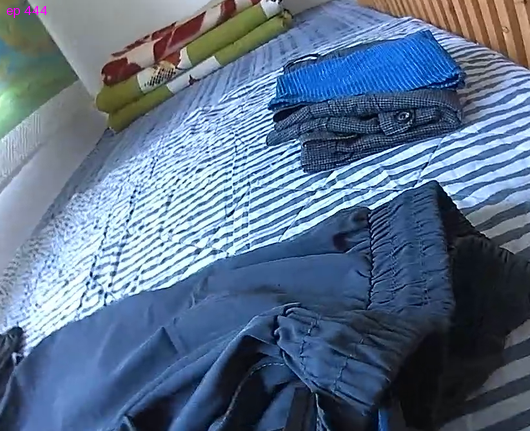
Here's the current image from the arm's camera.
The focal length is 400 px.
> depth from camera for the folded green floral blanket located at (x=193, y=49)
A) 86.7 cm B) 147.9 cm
B
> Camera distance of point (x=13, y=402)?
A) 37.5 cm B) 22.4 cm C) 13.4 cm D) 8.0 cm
A
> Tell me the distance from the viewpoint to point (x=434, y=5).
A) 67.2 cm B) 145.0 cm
A
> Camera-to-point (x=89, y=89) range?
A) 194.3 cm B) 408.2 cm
A
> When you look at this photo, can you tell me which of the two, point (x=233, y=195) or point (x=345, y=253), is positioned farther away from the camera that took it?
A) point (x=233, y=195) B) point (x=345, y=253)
A
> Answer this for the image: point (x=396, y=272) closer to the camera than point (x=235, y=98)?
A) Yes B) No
A
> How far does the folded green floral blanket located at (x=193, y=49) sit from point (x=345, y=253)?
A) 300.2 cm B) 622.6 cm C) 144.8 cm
C
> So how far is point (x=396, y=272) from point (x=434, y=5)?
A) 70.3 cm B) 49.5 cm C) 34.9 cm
A
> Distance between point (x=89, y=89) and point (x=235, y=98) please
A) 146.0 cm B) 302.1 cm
A
